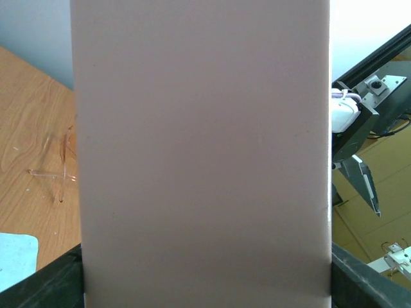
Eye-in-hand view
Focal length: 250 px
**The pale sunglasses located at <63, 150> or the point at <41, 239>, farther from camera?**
Farther: the pale sunglasses located at <63, 150>

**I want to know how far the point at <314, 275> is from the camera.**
Its depth is about 7 cm.

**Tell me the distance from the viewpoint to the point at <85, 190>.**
7 cm.

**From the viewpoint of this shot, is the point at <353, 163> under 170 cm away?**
yes

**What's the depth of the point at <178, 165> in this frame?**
Close to 7 cm.

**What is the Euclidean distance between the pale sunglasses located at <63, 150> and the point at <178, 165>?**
46 cm

